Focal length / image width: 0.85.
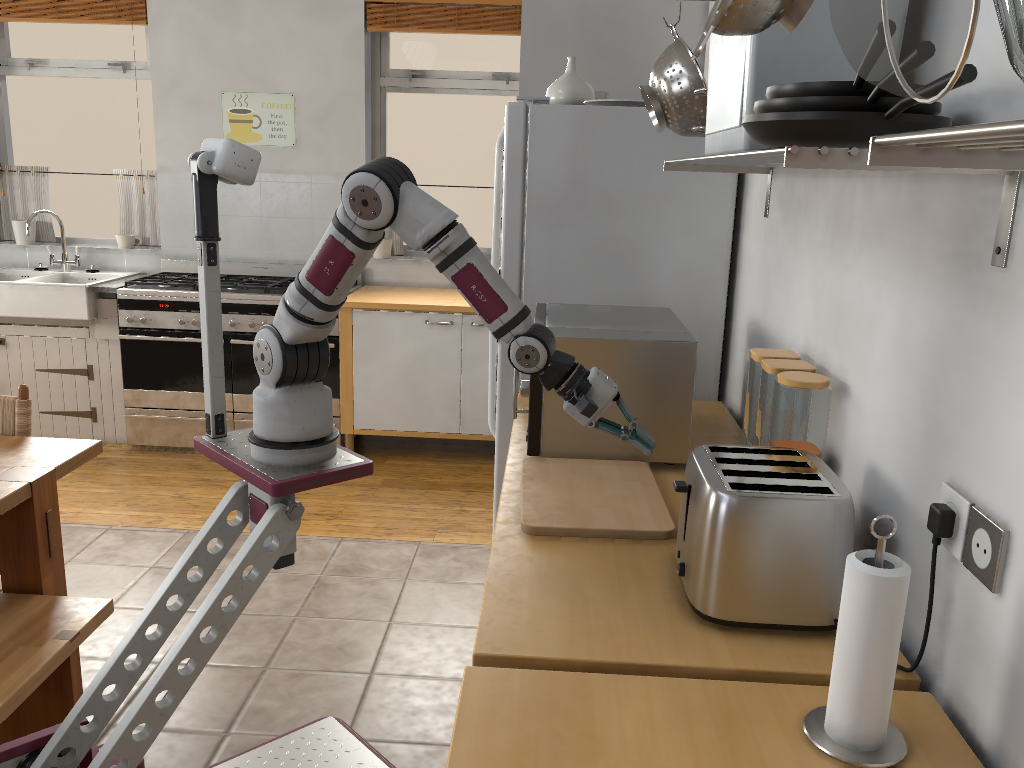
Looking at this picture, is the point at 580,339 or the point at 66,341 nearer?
the point at 580,339

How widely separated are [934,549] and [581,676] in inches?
20.25

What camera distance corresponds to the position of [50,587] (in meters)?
2.361

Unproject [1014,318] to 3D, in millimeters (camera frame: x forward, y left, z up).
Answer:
(1067, -611, 80)

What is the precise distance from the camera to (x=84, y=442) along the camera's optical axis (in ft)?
8.472

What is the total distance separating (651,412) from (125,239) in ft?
13.830

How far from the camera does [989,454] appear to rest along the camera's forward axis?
111.2 cm

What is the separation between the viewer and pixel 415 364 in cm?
465.6

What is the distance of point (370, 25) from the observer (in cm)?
488.9

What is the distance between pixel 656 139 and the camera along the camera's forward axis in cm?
261.7

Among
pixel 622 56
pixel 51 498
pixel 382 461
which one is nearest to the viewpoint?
pixel 51 498

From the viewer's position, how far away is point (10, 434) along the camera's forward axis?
266.5cm

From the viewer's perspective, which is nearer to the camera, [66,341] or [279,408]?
[279,408]

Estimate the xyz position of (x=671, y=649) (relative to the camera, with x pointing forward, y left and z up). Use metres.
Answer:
(1.292, -0.235, -0.391)

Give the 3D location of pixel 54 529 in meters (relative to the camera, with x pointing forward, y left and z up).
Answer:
(2.368, 1.236, -0.393)

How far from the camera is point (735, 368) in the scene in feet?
8.678

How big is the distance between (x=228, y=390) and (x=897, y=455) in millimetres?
4021

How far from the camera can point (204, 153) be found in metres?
1.619

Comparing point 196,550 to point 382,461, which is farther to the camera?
point 382,461

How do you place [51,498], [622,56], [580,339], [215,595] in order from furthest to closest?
[622,56]
[51,498]
[580,339]
[215,595]

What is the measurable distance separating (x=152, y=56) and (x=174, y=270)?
3.966 ft

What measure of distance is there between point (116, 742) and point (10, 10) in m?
4.942

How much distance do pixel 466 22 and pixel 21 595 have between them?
3763mm
